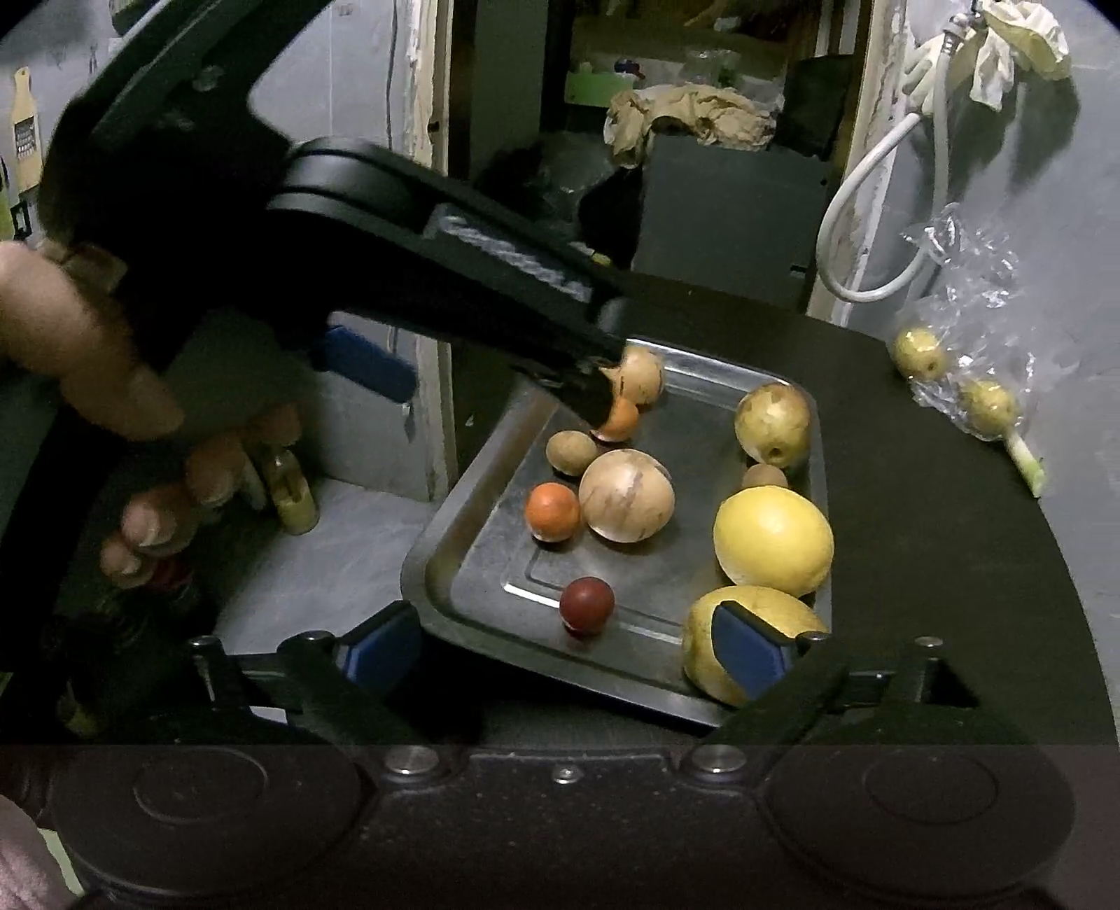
Operator: Suppose a bug flipped the camera feed horizontally. Would the big yellow fruit seen at (774, 540) then show up to the left or right of the dark red fruit seen at (586, 606)?
Robot: Left
Operator: Would moving the dark red fruit seen at (586, 606) leftward in the camera view bring it horizontally closer to the big yellow fruit seen at (774, 540)?
Robot: No
